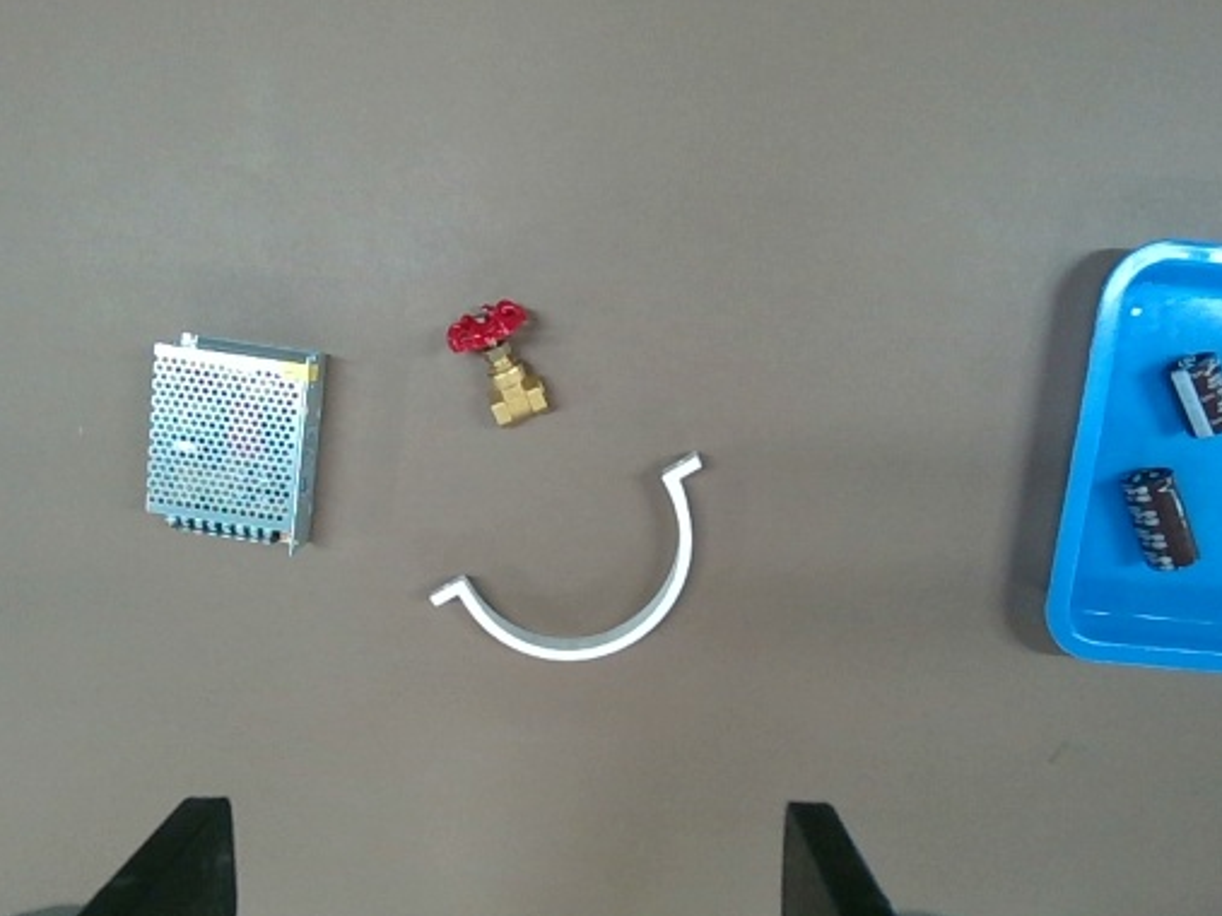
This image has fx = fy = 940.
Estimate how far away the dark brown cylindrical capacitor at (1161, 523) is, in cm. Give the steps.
Physical size ≈ 6.5 cm
Opposite edges: (1144, 471), (1176, 568)
Size in pixels = √((1176 - 1144)² + (568 - 471)²) = 102 px
Depth = focal length × physical size / size in pixels = 940 × 6.5 / 102 = 59.9 cm
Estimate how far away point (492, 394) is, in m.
0.59
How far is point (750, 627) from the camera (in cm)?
63.6
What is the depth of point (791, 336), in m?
0.60
